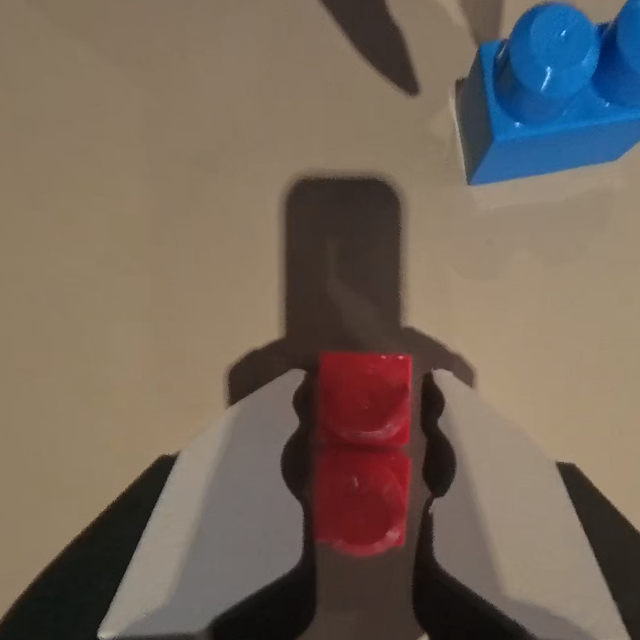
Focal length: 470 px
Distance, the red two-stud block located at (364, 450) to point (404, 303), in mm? Roughly 80 millimeters.
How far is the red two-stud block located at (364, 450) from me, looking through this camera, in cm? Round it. Estimated at 13 centimeters.
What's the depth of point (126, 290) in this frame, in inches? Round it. Roughly 8 inches from the viewpoint.
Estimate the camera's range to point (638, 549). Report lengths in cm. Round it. It's about 6 centimeters away.
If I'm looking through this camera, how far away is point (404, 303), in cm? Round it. Point (404, 303) sits about 20 centimeters away.
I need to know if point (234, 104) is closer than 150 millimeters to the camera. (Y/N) N
